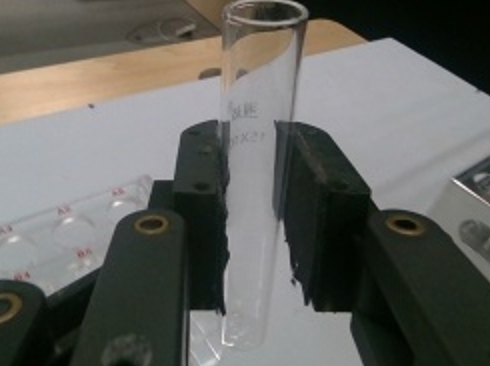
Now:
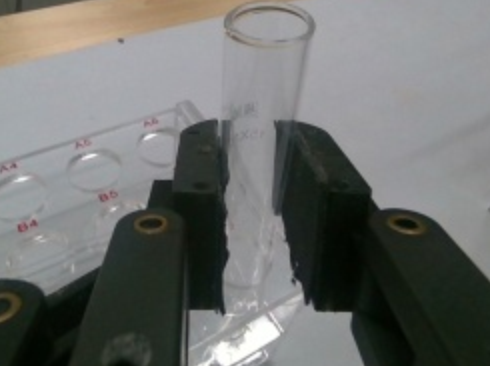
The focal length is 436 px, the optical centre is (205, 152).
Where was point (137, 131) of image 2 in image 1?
[107, 199]
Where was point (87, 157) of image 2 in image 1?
[66, 221]
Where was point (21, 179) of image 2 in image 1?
[14, 239]
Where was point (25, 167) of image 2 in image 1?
[18, 230]
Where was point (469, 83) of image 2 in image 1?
[387, 147]
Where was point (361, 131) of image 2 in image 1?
hidden
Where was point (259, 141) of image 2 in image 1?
moved
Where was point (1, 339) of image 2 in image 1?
on the gripper
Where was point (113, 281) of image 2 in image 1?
on the gripper
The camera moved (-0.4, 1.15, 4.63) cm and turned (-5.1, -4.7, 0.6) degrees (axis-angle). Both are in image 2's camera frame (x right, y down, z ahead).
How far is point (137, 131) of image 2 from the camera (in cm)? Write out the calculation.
Same point in image 1: (107, 199)
Lens distortion: small
Without the rotation = (107, 199) rotated by (5.1, 4.7, -0.6) degrees = (145, 160)
Parallax in y = 160 - 131 = 29 px
Pixels from centre = 160 - 152 = 8 px
Depth = (focal length × move down - pixels from centre × move ahead) / parallax = (436 × 1.15 - 8 × 4.63) / 29 = (501.4 - 37.04) / 29 = 464.36 / 29 = 16.0 cm
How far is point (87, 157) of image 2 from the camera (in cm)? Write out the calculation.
Same point in image 1: (66, 221)
Lens distortion: small
Without the rotation = (66, 221) rotated by (5.1, 4.7, -0.6) degrees = (106, 182)
Parallax in y = 182 - 157 = 25 px
Pixels from centre = 182 - 152 = 30 px
Depth = (focal length × move down - pixels from centre × move ahead) / parallax = (436 × 1.15 - 30 × 4.63) / 25 = (501.4 - 138.9) / 25 = 362.5 / 25 = 14.5 cm
